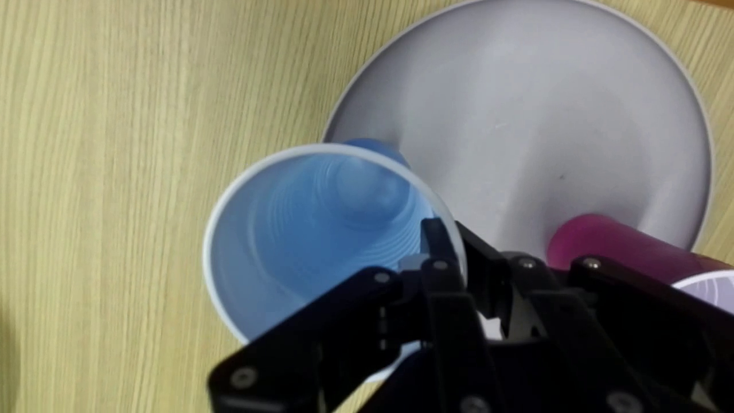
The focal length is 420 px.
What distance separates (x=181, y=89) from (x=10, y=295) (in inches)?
9.28

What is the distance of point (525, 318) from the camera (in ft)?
0.337

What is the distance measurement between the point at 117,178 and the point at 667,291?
33.9cm

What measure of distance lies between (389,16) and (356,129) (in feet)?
0.246

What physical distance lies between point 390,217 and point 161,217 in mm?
183

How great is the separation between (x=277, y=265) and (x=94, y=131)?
20.6 centimetres

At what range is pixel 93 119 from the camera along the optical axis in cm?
30.3

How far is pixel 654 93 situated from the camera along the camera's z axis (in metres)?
0.272

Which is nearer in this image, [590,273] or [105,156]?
[590,273]

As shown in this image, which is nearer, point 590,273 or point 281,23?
point 590,273

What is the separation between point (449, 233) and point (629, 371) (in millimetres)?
78

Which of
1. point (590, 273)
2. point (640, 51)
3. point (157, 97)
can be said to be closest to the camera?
point (590, 273)

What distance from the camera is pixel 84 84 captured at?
296 mm

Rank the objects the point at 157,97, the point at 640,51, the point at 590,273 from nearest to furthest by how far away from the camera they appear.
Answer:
the point at 590,273 < the point at 640,51 < the point at 157,97

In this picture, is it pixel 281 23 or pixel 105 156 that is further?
pixel 105 156

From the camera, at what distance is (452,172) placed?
0.297 metres

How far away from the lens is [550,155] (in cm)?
28.9

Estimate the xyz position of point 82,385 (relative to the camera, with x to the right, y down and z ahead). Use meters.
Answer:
(-0.254, 0.158, 0.374)

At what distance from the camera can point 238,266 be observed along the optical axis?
0.179 m

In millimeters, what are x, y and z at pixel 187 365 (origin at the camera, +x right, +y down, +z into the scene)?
(-156, 136, 361)

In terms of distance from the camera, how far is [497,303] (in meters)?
0.113

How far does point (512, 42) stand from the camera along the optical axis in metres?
0.270

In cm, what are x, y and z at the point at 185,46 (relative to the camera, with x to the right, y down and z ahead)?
(-12.4, -10.9, 28.4)
